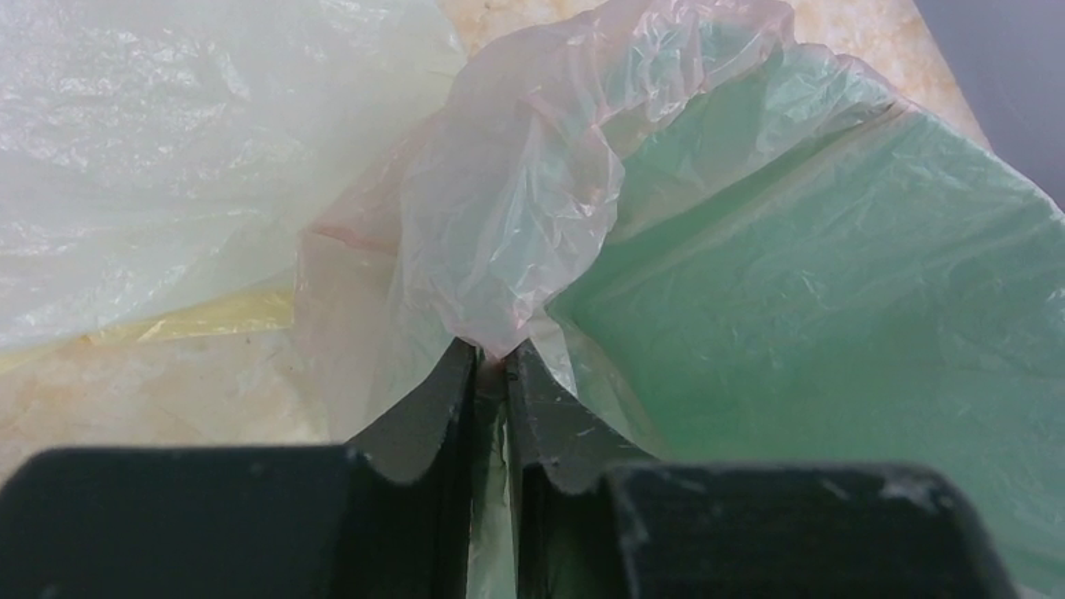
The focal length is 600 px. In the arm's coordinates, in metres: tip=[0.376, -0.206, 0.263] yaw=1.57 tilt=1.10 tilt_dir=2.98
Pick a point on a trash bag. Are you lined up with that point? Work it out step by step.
Trash bag: pixel (674, 201)
Spot straight below the gripper: (373, 373)
Offset right in the image ≈ 0.104 m
Offset up in the image ≈ 0.070 m
Image right, in the arm's axes = (cos(yaw), sin(yaw)) = (cos(1.57), sin(1.57)) = (0.001, 1.000)
Image up, in the arm's axes = (-sin(yaw), cos(yaw)) = (-1.000, 0.001)
Move = offset right × image right + offset up × image up = 0.104 × (0.001, 1.000) + 0.070 × (-1.000, 0.001) = (-0.070, 0.104) m
New position = tip + move = (0.376, -0.206) + (-0.070, 0.104) = (0.306, -0.102) m
Distance to move = √((-0.070)² + 0.104²) = 0.125 m
Lined up (within 0.02 m)? 0.125 ≥ 0.02, so no
